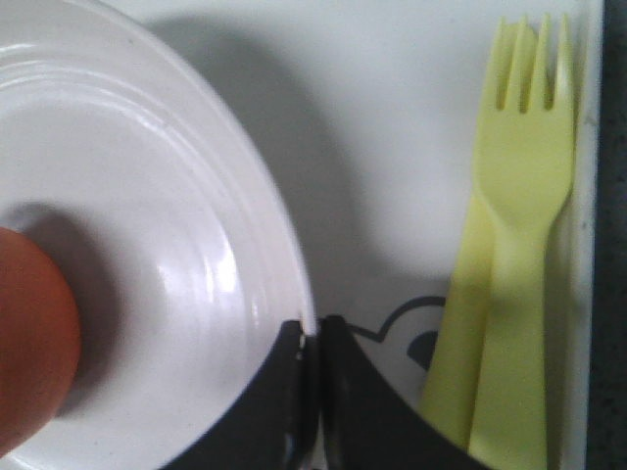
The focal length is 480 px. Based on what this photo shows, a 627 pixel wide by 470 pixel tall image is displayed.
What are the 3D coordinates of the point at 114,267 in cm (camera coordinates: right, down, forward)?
(-6.4, 1.4, 15.8)

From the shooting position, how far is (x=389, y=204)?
152mm

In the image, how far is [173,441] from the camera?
15.0cm

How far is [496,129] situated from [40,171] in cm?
14.4

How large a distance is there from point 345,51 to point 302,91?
20 mm

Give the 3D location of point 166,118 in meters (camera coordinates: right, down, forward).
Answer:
(-0.044, -0.032, 0.146)

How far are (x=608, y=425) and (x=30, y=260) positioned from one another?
16.9cm

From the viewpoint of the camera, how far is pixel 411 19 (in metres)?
0.158

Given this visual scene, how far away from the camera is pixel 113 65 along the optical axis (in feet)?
0.476

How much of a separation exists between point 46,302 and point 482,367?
0.126m

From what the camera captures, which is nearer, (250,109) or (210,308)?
(210,308)

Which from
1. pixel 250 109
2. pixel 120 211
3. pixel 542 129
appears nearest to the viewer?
pixel 542 129

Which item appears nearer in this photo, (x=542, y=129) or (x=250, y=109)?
(x=542, y=129)

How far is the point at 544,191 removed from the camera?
0.128m

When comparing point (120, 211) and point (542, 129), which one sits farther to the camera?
point (120, 211)

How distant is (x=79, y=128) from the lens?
6.19 inches

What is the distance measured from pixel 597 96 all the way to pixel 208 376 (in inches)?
5.30

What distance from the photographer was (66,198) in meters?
0.161

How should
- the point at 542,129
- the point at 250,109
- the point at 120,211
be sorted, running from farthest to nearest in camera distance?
the point at 250,109 → the point at 120,211 → the point at 542,129

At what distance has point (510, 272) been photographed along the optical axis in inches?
4.98

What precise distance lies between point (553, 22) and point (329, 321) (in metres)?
0.104

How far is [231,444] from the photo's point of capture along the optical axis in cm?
6.7

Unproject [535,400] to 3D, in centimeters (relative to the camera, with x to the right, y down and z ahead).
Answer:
(5.6, 4.4, 12.1)
